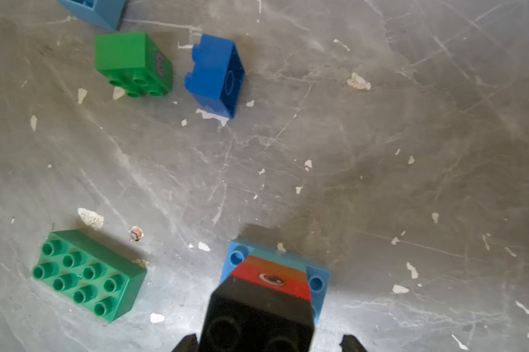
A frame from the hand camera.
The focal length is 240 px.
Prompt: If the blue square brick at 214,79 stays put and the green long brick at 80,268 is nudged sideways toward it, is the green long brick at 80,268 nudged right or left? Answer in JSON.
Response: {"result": "right"}

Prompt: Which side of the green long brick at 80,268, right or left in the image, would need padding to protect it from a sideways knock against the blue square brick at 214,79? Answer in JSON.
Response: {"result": "right"}

